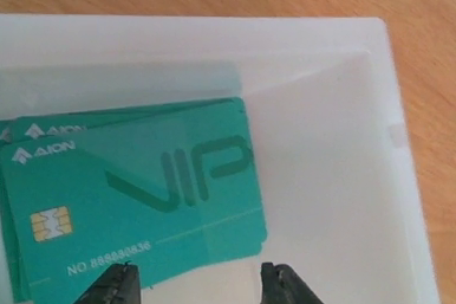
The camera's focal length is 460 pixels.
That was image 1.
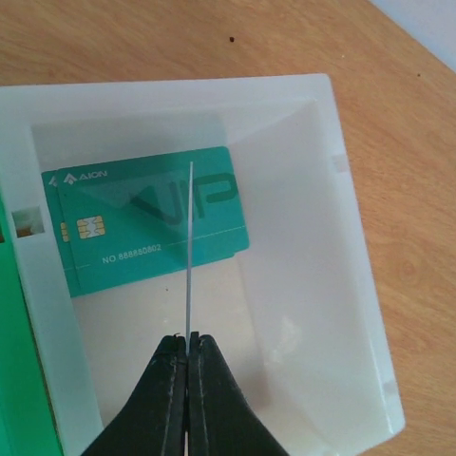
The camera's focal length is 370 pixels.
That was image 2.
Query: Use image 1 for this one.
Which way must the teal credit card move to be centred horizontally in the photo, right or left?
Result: Right
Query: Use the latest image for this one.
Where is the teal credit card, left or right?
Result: Left
